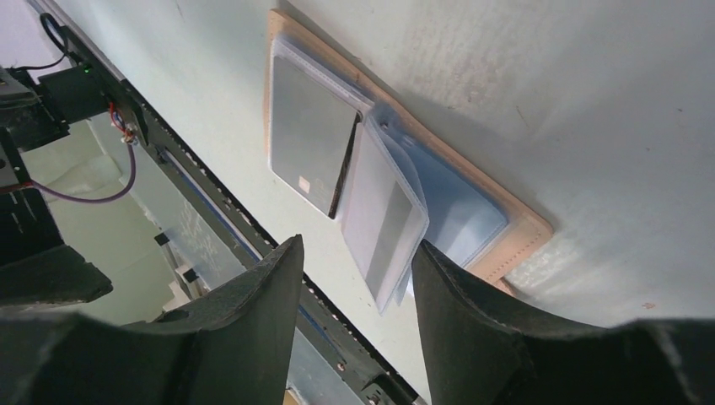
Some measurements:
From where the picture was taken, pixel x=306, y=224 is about 28.0 cm away.
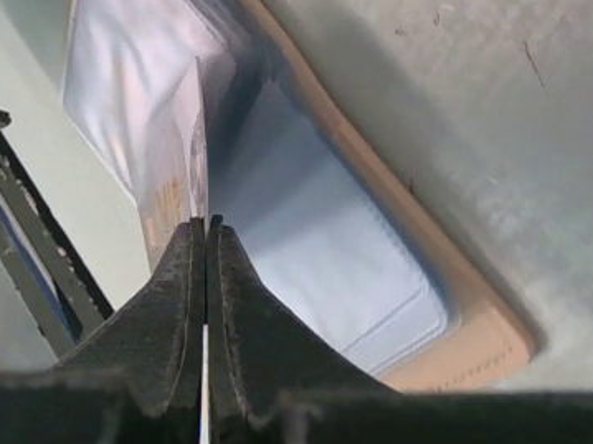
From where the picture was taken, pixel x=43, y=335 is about 45.7 cm away.
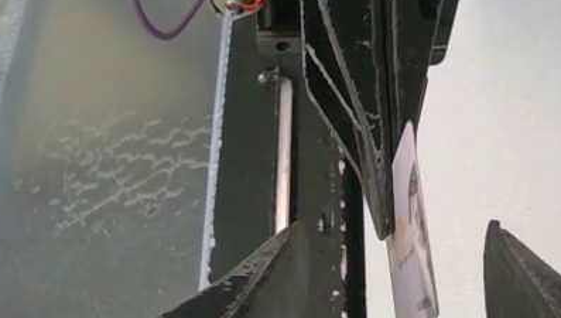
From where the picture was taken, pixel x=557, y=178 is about 35.2 cm away.
